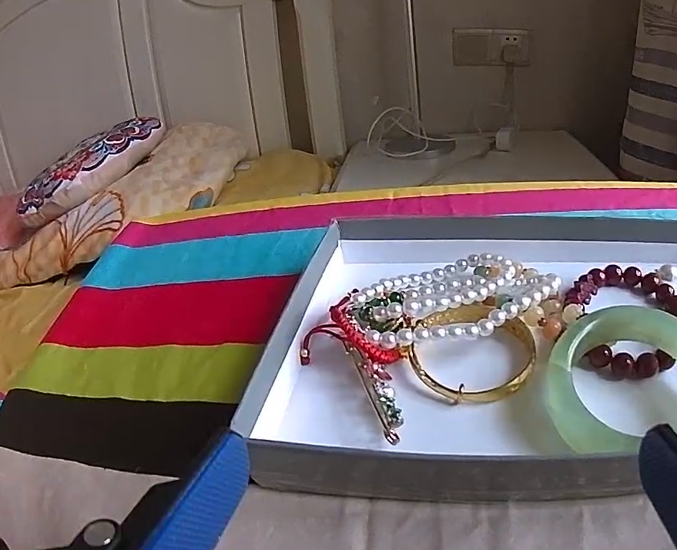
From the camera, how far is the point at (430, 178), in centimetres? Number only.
82.5
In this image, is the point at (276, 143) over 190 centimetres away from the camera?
No
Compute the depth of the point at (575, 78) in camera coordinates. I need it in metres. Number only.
0.953
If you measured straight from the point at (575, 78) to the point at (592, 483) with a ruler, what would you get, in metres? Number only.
1.083
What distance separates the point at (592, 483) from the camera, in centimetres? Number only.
13.6
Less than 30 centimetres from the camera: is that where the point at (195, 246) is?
No
